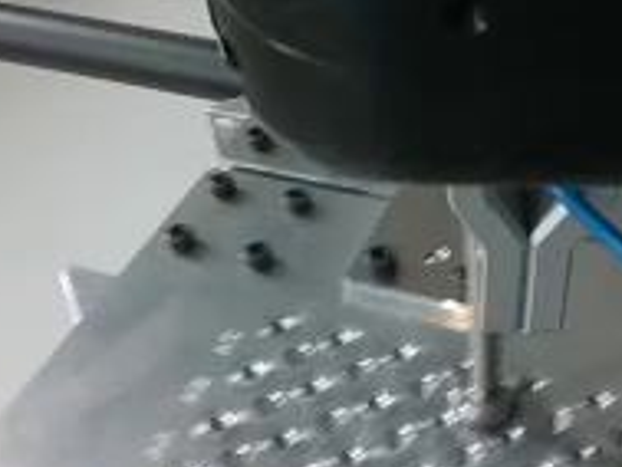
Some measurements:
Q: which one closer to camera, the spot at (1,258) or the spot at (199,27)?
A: Comparing the spot at (1,258) and the spot at (199,27), the smaller distance from the camera belongs to the spot at (1,258).
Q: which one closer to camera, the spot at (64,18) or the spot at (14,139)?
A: Comparing the spot at (64,18) and the spot at (14,139), the smaller distance from the camera belongs to the spot at (64,18).
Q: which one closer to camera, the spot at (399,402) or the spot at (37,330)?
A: Comparing the spot at (399,402) and the spot at (37,330), the smaller distance from the camera belongs to the spot at (399,402).
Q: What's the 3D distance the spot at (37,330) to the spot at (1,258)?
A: Going straight from the spot at (37,330) to the spot at (1,258) covers 0.16 meters.
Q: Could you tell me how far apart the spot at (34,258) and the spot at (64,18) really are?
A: The actual distance between the spot at (34,258) and the spot at (64,18) is close to 0.94 meters.
